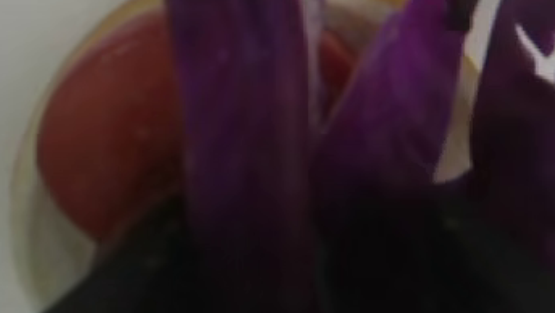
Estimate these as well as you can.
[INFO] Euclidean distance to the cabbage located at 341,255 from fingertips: 0.6 cm
